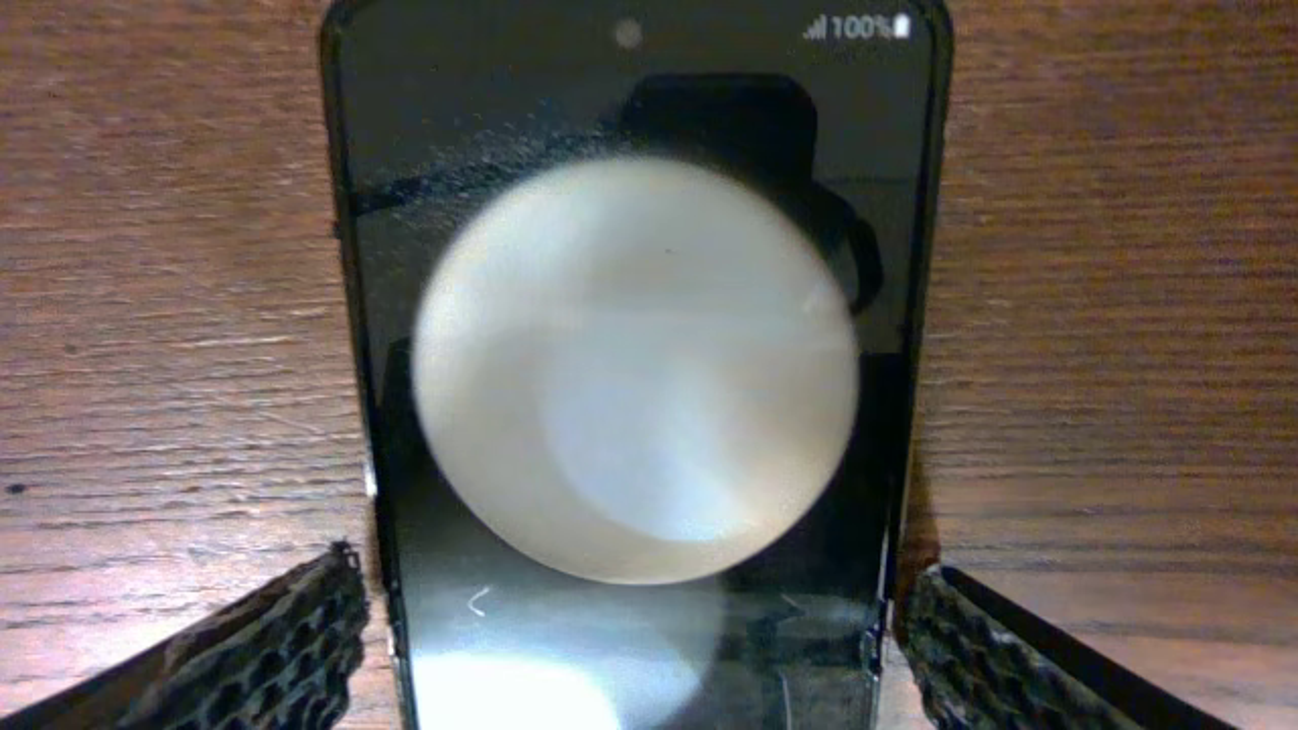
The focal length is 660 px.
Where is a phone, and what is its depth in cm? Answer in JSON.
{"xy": [489, 90], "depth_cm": 8.1}
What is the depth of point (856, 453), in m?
0.091
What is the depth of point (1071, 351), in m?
0.089
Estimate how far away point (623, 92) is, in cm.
8.0
